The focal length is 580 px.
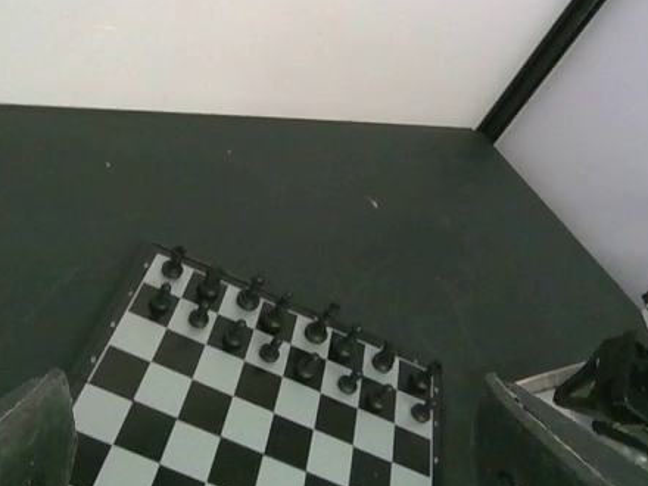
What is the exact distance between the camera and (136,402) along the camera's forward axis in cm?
37.7

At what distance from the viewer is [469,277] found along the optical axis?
25.53 inches

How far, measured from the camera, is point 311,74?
0.709 meters

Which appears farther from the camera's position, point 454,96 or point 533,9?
point 454,96

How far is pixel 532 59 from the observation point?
87.7 centimetres

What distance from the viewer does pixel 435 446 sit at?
458mm

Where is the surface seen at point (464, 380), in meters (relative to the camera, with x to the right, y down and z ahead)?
(0.126, 0.124, 0.541)

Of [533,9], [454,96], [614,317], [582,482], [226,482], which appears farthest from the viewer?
[454,96]

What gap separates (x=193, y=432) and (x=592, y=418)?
34.1 centimetres

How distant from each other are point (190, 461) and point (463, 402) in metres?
0.256

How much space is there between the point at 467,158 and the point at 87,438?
0.653 meters

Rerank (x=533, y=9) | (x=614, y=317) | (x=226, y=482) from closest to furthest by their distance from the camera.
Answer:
(x=226, y=482)
(x=614, y=317)
(x=533, y=9)

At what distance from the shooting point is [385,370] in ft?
1.587

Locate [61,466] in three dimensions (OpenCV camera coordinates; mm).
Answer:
(-42, 36, 90)

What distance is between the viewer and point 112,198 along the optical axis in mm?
505

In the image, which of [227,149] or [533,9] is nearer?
[227,149]

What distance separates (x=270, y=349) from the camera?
443 millimetres

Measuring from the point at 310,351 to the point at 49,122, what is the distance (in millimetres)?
334

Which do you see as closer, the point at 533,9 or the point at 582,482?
the point at 582,482

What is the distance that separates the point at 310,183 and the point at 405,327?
0.638 ft

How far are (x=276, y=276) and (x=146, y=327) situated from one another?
14.3cm

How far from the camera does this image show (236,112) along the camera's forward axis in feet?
2.309

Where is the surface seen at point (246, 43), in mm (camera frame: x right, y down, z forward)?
(-87, -223, 631)
